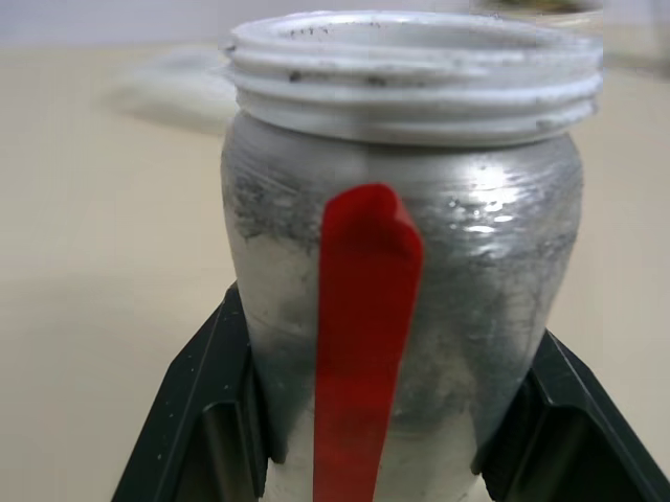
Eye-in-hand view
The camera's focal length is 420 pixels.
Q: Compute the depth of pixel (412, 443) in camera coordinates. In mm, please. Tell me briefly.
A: The range from the camera to pixel (412, 443) is 60 millimetres.
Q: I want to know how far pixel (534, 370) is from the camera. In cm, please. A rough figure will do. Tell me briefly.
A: The estimated depth of pixel (534, 370) from the camera is 6 centimetres.
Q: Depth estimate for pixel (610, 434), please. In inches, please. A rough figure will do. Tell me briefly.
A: Seen from the camera, pixel (610, 434) lies at a depth of 2 inches.
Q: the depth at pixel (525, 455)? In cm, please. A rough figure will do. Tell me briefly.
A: Looking through the camera, pixel (525, 455) is about 6 centimetres away.
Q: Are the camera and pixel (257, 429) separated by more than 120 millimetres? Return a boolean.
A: False
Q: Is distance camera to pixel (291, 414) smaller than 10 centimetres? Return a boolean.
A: True
